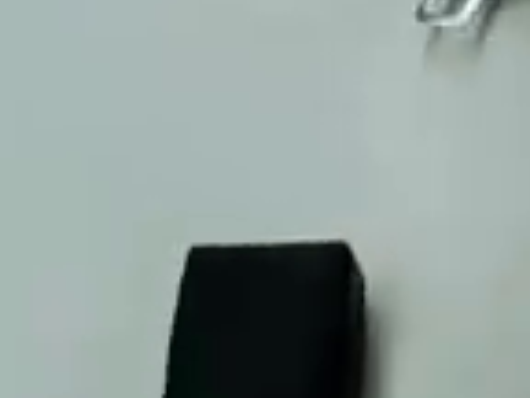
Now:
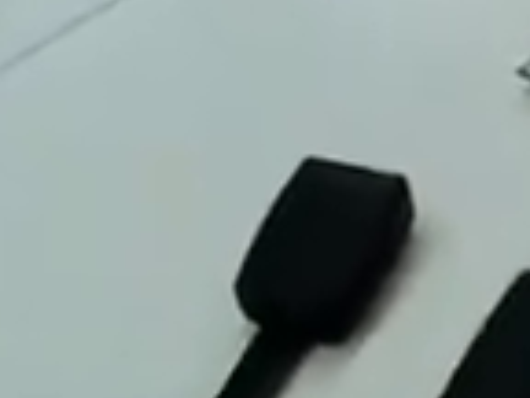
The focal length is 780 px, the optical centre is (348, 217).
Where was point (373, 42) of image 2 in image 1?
[205, 18]
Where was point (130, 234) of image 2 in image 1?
out of view
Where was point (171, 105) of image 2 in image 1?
out of view
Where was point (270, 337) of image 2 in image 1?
out of view
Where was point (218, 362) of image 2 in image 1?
out of view
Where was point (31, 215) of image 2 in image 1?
out of view
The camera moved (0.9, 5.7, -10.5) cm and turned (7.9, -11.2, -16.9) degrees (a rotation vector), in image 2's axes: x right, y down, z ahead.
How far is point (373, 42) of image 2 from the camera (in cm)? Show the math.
In image 1: (205, 18)
Lens distortion: too large to triangulate
Depth by eye ~ 45.4 cm
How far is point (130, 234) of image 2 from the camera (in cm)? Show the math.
In image 1: out of view, so can't triangulate
Depth by eye ~ 35.1 cm
